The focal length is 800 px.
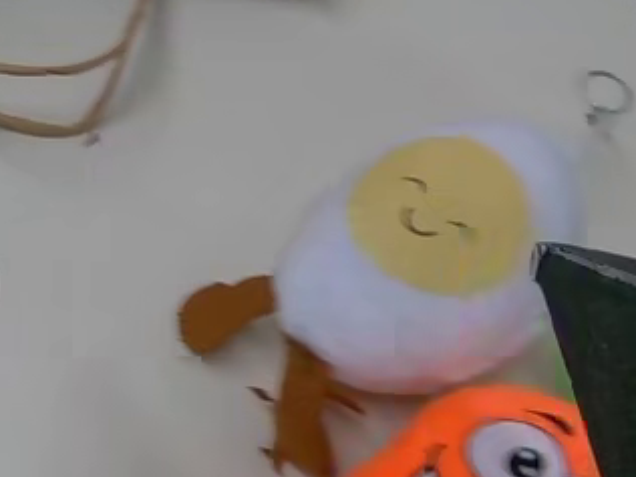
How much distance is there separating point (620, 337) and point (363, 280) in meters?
0.108

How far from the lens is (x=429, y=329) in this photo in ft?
0.646

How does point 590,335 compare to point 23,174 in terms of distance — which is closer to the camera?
point 590,335

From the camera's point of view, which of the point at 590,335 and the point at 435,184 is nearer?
the point at 590,335

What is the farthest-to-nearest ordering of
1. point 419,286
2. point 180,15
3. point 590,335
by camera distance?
point 180,15
point 419,286
point 590,335

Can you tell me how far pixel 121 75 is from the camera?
25.8 centimetres

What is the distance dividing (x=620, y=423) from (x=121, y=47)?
0.701 ft

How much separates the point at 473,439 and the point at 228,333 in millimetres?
69

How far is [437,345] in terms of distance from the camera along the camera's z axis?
0.198m

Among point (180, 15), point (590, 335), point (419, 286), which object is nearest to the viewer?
point (590, 335)

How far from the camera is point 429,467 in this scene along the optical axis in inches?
6.97

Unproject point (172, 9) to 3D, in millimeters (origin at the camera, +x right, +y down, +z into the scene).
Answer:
(-52, -82, 276)

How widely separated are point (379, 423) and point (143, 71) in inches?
5.35

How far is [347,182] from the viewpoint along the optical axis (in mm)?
214

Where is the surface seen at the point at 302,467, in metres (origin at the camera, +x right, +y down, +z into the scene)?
(-0.004, 0.057, 0.204)

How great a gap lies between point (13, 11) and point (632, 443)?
0.245 meters

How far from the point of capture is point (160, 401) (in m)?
0.205

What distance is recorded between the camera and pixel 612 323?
0.093 meters

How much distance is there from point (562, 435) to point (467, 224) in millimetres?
52

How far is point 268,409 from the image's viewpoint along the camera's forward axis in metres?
0.210

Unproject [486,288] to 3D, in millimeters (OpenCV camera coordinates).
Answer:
(39, 12, 200)

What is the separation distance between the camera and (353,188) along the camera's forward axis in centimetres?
20.9
